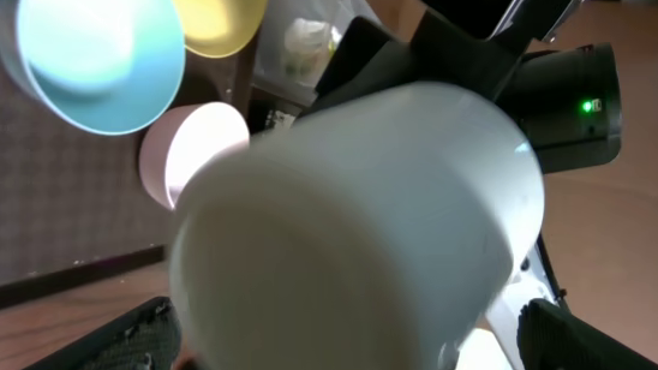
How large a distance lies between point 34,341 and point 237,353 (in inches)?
12.85

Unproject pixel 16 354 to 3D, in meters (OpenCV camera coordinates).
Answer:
(-0.233, 0.127, 0.298)

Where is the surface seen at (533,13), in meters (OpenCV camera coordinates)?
(0.081, -0.067, 0.149)

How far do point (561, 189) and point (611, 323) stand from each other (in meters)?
0.38

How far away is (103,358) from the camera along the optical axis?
7.3 centimetres

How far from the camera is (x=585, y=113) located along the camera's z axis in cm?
19.7

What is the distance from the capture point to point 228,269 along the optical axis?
68 mm

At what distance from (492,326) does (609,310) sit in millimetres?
946

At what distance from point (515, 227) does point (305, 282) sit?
52mm

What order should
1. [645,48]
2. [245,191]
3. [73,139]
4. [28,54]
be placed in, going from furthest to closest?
1. [645,48]
2. [73,139]
3. [28,54]
4. [245,191]

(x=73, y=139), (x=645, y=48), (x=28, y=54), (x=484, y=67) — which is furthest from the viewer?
(x=645, y=48)

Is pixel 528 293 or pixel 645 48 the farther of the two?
pixel 645 48

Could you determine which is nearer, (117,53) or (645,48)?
(117,53)

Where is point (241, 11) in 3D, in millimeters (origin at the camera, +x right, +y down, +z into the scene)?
(-94, -189, 425)

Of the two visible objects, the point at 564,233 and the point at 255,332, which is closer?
the point at 255,332

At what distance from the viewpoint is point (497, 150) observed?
0.304 feet

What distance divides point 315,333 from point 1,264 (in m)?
0.31

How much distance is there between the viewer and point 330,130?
72mm

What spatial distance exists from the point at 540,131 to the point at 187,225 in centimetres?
20.1

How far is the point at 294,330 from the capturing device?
0.216ft

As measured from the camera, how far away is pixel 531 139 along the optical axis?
212 millimetres

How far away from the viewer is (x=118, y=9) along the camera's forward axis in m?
0.30

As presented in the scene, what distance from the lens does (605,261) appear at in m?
0.97
